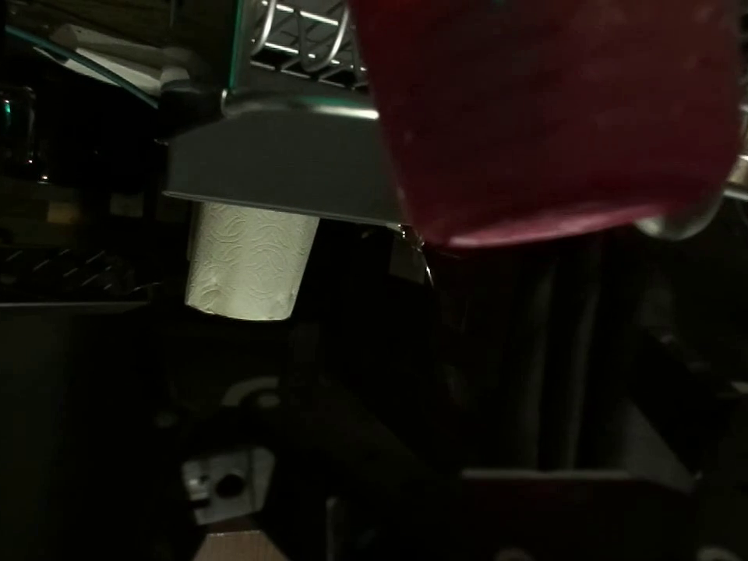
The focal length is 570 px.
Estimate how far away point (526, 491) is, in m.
0.091
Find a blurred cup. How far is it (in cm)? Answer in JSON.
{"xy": [558, 118], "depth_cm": 8.3}
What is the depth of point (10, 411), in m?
1.437
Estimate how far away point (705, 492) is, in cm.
8.1
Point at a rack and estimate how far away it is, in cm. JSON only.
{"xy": [307, 102], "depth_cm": 15.8}
